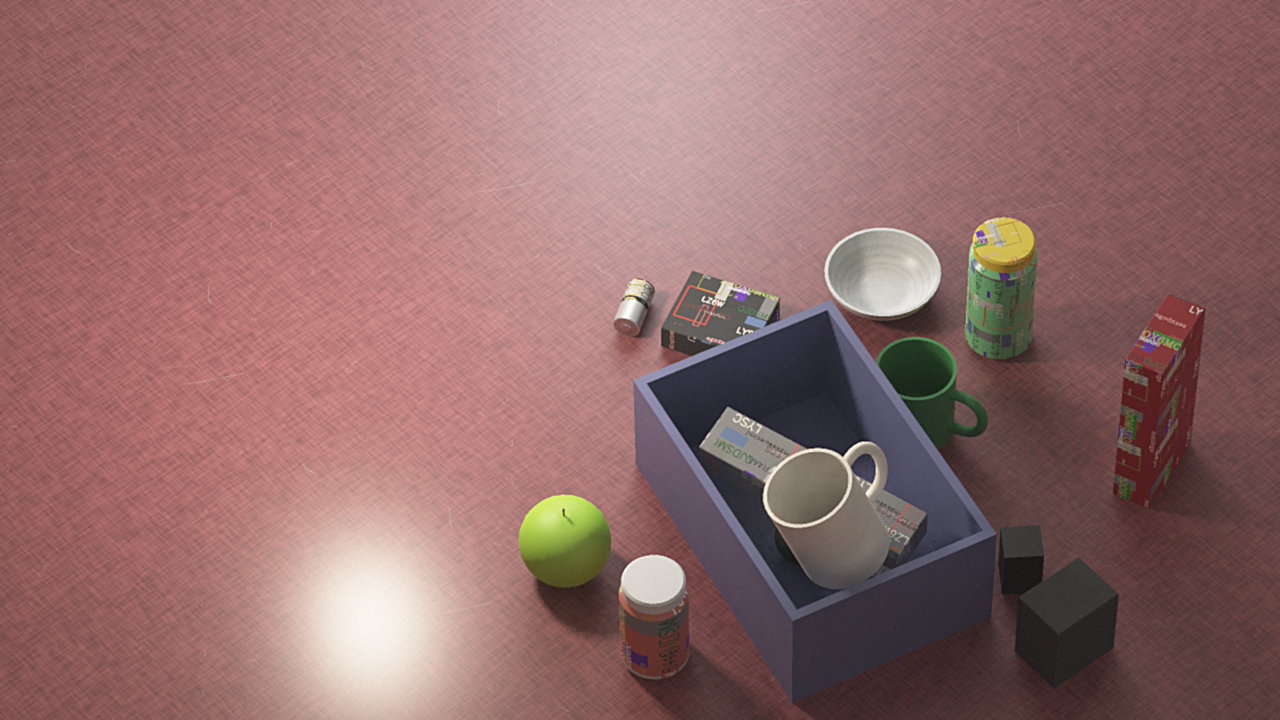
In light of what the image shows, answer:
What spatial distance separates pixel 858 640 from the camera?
13.971 feet

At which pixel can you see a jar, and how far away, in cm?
[1001,288], 443.7 cm

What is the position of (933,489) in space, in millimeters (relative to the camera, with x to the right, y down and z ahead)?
(259, 114, 4323)

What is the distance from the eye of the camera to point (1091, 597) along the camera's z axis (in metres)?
4.25

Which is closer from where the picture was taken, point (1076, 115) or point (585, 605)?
point (585, 605)

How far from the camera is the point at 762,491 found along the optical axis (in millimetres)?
4335

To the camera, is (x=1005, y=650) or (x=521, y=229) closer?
(x=1005, y=650)

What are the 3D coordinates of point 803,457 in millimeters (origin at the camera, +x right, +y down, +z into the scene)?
(141, 84, 4226)

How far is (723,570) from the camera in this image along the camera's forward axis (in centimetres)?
432.0

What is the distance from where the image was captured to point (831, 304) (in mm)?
4410

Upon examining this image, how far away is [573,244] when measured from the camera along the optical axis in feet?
15.16

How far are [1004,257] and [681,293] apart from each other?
0.32 m

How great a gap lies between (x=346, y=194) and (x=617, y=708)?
655 mm

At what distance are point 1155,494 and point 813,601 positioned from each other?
32.9 centimetres

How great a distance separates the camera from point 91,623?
4347 mm

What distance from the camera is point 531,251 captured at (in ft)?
15.14

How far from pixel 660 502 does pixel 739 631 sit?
16.1cm

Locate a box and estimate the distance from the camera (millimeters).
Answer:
(1066, 622), 4230 millimeters
